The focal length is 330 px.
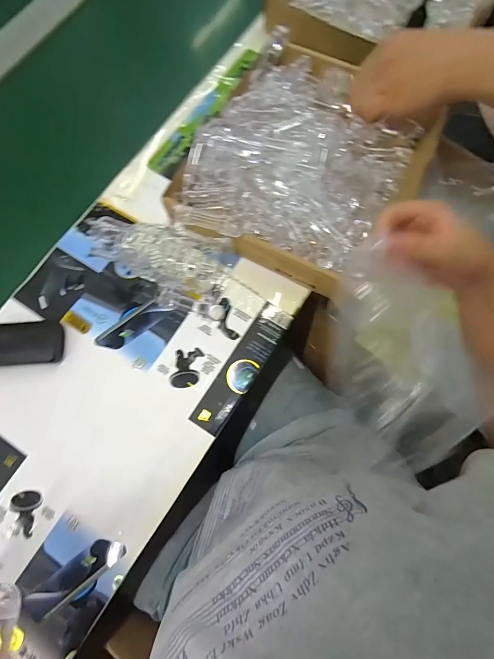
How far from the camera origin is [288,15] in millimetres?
524

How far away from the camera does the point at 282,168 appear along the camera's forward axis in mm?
414

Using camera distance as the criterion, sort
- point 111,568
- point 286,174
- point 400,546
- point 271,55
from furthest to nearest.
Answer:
point 271,55
point 286,174
point 111,568
point 400,546

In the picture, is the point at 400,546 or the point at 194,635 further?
the point at 194,635

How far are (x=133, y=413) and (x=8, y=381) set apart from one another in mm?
160

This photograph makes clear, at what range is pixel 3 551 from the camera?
14.21 inches

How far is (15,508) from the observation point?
0.371 metres

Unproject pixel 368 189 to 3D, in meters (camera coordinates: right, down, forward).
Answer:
(0.164, -0.190, 0.441)

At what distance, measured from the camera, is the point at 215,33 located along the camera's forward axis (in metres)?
0.713

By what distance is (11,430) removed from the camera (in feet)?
1.284

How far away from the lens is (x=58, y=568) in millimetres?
353

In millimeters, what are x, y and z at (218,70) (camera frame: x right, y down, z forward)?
(-47, -425, 534)

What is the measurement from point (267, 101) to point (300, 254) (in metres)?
0.248

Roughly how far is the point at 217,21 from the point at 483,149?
63.8cm

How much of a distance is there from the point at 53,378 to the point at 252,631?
343mm

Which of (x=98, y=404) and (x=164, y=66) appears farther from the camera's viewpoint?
(x=164, y=66)

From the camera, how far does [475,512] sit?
0.198 meters

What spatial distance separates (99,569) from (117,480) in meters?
0.089

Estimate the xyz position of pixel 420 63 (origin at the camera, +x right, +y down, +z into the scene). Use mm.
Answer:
(175, -268, 328)

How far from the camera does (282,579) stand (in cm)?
23.4

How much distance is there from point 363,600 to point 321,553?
0.040m

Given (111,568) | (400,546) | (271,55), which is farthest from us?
(271,55)

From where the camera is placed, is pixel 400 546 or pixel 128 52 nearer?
pixel 400 546
